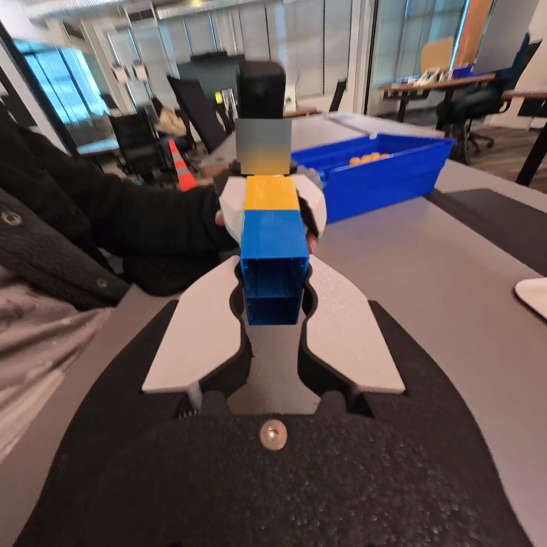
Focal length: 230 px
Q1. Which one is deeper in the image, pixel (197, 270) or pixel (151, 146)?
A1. pixel (151, 146)

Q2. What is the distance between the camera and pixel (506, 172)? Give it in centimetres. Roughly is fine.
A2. 242

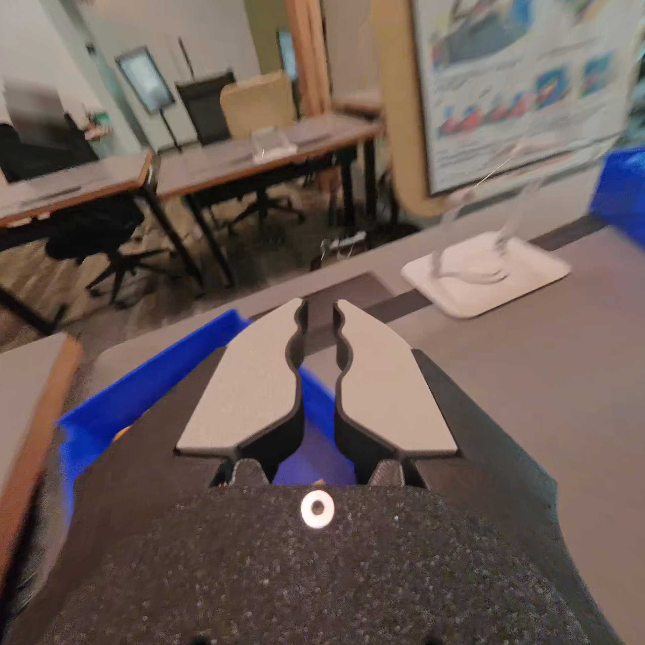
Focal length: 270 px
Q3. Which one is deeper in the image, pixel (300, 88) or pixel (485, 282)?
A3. pixel (300, 88)

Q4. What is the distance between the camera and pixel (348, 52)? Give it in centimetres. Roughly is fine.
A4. 452

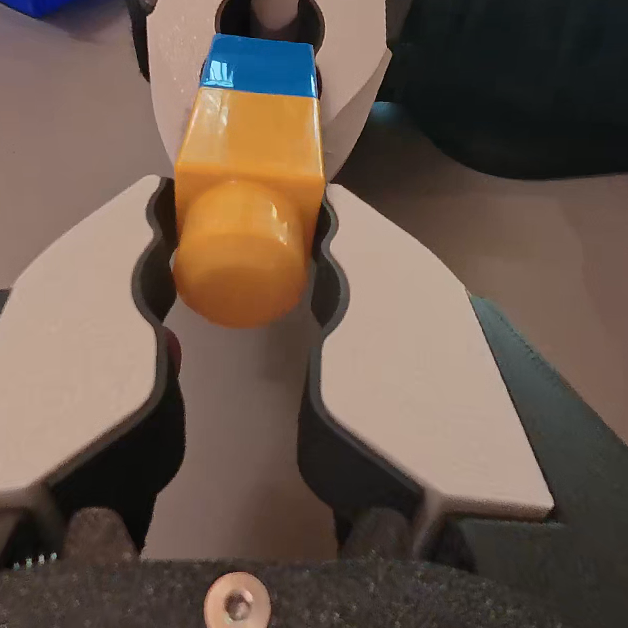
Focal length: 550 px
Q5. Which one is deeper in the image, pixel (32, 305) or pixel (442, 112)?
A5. pixel (442, 112)

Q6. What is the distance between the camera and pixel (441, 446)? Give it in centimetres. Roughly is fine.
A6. 7

